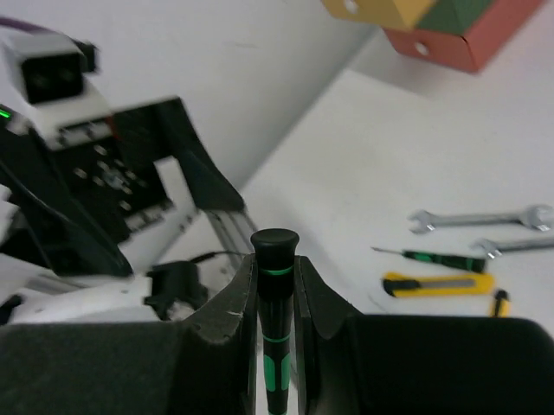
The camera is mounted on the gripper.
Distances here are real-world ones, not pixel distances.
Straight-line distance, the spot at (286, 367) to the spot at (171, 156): 8.3 in.
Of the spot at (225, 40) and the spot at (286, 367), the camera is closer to the spot at (286, 367).
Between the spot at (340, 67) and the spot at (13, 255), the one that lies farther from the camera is the spot at (340, 67).
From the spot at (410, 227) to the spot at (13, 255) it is 18.8 in.
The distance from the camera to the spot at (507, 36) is 19.2 in.
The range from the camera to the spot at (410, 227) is 18.2 in.
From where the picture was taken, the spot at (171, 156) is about 11.7 in away.
